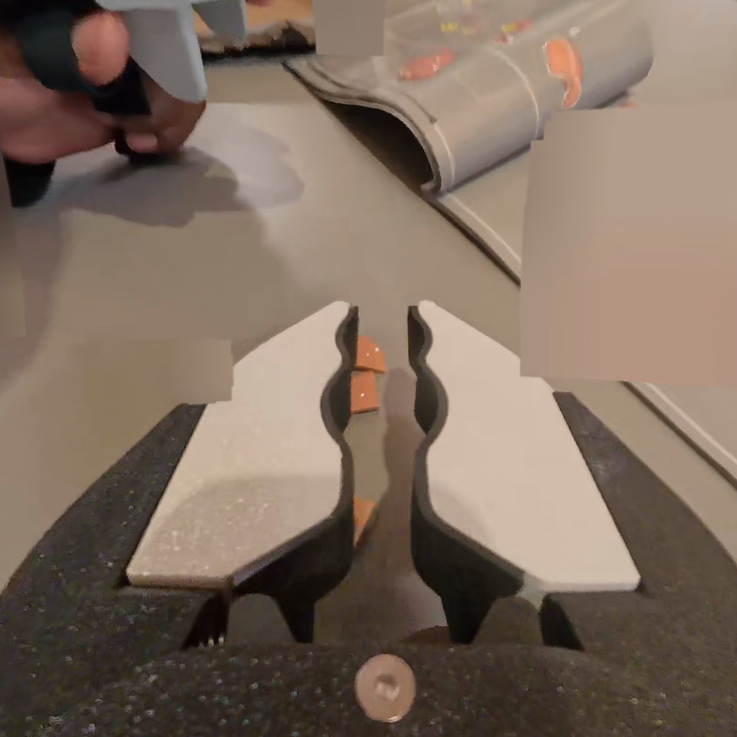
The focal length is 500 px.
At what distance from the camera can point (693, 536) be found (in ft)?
0.227

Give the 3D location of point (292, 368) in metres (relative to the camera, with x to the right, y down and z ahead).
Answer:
(-0.015, 0.000, 0.100)

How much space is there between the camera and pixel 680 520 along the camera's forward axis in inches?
2.80

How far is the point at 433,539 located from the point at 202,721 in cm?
3.5

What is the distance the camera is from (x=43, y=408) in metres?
0.201

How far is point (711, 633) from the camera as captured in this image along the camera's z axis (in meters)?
0.059

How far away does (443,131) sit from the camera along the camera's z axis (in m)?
0.204

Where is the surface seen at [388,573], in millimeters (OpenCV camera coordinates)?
(7, 64, 159)

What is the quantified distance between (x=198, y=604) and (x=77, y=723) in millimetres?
16

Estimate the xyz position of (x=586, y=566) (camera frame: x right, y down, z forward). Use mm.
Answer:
(29, 26, 66)

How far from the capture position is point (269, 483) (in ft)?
0.253

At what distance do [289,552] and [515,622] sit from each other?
0.097 ft

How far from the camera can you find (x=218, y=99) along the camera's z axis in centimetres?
29.0

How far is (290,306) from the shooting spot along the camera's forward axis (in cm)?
21.2

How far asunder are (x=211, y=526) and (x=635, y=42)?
0.271m

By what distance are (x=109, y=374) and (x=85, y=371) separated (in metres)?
0.011

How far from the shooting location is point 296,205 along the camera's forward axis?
24.1 centimetres

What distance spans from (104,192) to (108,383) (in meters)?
0.118
